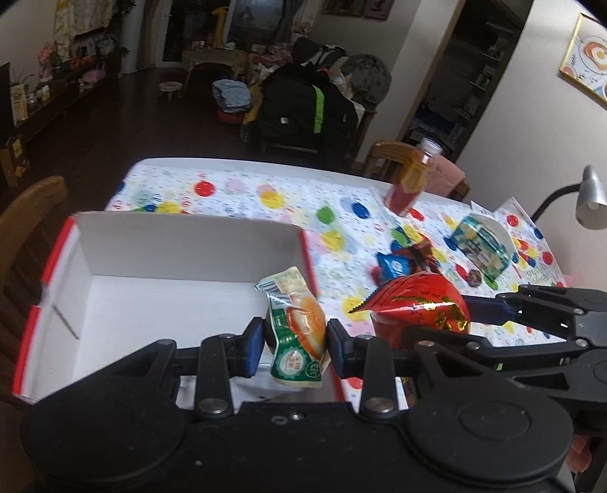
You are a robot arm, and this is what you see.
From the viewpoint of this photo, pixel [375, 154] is 91 cm away.
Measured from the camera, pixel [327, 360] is 14 cm away.
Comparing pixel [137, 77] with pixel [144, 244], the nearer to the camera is pixel [144, 244].
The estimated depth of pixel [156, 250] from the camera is 31 cm.
